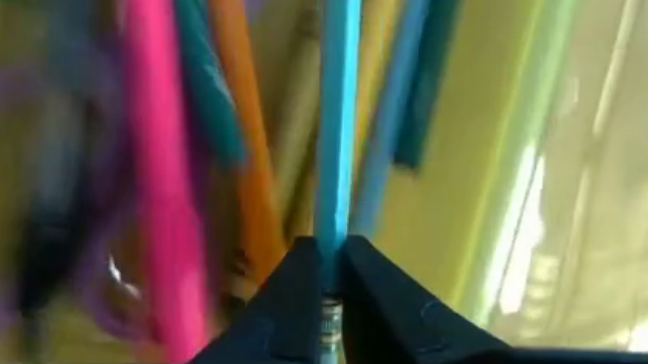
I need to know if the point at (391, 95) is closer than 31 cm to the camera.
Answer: yep
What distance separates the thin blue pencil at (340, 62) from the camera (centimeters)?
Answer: About 10.2 cm from the camera.
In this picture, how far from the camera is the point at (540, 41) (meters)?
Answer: About 0.158 m.
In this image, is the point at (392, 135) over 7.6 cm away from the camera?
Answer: yep
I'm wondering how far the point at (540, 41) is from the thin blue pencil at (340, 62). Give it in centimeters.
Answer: I get 8.6 cm.
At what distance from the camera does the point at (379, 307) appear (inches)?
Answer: That's 2.9 in.
